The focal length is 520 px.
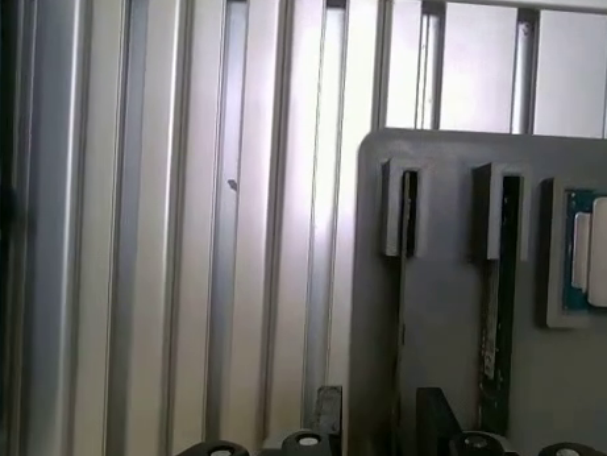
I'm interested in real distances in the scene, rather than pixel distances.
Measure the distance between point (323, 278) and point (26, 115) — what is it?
0.14m

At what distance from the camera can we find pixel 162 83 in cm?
21.8

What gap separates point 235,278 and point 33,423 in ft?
0.34

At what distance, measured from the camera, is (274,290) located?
21.5cm

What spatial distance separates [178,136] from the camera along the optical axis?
0.717ft

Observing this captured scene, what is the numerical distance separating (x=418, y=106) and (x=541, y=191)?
61mm

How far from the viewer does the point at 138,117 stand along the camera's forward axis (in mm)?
220

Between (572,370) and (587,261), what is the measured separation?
4.6 cm

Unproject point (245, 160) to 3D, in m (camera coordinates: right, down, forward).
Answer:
(-0.023, -0.028, 0.217)

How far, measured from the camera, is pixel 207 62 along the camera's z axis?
21.8cm

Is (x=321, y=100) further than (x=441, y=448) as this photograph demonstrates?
Yes

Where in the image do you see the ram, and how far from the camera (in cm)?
(498, 332), 18.6 cm

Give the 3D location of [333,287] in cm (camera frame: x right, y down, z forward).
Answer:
(1.3, 2.5, 21.2)

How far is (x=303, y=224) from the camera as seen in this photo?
0.706 ft

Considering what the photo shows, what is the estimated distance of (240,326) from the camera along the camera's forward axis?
21.5 centimetres

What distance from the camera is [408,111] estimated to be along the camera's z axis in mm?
213

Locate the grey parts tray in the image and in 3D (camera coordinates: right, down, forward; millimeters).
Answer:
(606, 425), at (123, 80, 199)

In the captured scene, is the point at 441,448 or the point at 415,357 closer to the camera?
the point at 441,448
